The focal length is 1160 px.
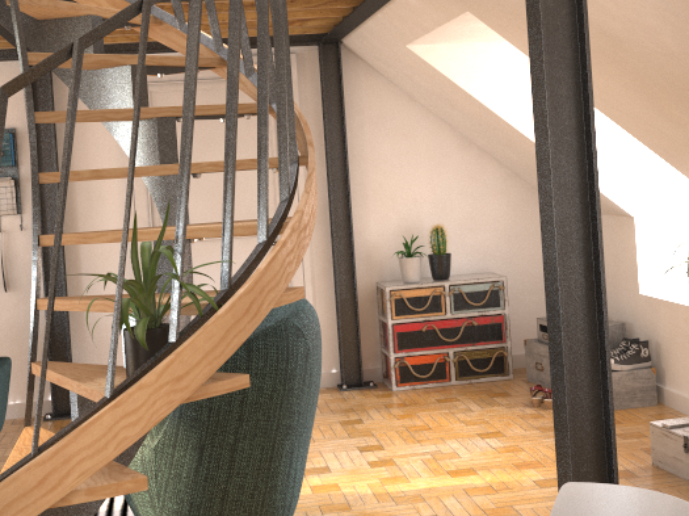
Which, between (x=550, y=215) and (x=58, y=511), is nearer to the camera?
(x=550, y=215)

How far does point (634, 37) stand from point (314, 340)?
1.77 m

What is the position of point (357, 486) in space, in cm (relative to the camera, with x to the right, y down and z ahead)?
(6, 107, 559)

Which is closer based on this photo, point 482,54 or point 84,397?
point 84,397

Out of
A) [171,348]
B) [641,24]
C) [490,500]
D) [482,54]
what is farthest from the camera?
[482,54]

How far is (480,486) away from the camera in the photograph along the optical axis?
5434mm

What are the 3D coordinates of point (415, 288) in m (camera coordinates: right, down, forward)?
(0.47, 0.20, 7.75)

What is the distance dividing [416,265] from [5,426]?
284 cm

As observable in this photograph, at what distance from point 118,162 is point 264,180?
412 cm

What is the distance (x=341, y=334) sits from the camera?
795cm

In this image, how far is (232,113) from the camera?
3729mm

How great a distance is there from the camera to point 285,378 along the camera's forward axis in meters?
4.69

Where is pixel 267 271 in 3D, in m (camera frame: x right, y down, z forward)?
(-0.25, 0.04, 3.74)

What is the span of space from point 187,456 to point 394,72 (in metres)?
3.74

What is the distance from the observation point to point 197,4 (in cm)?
359

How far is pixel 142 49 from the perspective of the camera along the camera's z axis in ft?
11.3

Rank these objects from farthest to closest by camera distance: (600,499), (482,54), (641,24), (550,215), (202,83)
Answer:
(202,83), (482,54), (641,24), (550,215), (600,499)

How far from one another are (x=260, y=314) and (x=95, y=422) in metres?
0.64

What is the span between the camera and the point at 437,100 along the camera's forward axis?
24.9 ft

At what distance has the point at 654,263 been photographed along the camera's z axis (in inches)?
278

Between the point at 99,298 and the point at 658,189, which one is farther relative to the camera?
the point at 658,189

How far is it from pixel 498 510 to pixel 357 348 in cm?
305

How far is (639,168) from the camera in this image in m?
7.01
